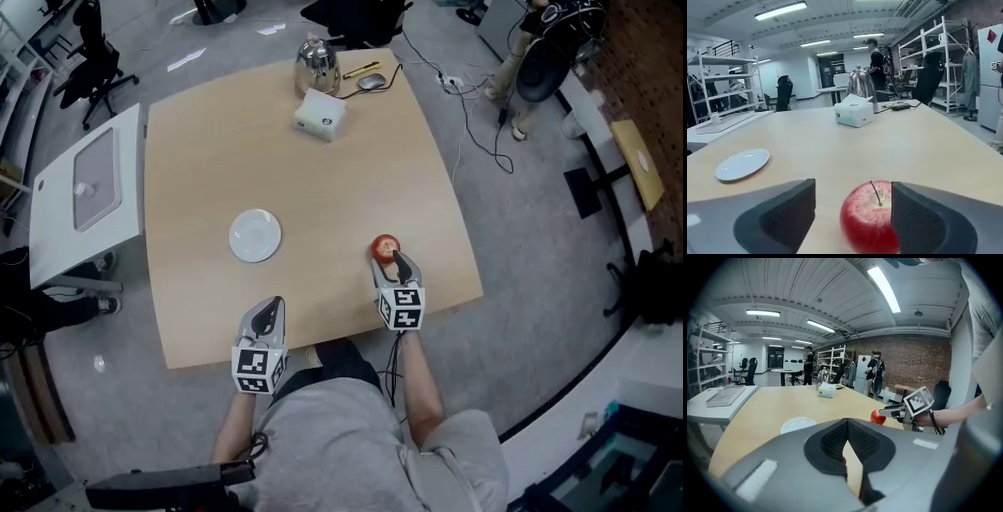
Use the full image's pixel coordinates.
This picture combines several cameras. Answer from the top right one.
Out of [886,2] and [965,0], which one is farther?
[886,2]

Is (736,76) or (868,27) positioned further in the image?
(868,27)

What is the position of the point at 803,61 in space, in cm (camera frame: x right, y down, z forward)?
(-155.5, -238.3, 484.9)

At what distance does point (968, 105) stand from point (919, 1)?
263.0cm

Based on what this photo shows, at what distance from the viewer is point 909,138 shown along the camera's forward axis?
372 millimetres

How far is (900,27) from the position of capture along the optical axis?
4104mm

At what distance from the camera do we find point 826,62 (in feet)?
16.22

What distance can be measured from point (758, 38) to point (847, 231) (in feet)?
18.28

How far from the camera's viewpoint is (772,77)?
5100 mm

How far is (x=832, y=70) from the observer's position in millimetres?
4985

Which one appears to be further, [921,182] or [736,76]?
[736,76]

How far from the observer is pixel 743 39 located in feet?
11.49

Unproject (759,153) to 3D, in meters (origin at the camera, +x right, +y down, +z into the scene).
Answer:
(-0.251, 0.082, 0.388)

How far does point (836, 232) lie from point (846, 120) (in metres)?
0.41

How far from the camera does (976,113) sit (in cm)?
212.1

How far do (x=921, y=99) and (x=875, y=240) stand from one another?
1.45 meters

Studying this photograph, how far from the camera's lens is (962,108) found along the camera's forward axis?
2568mm
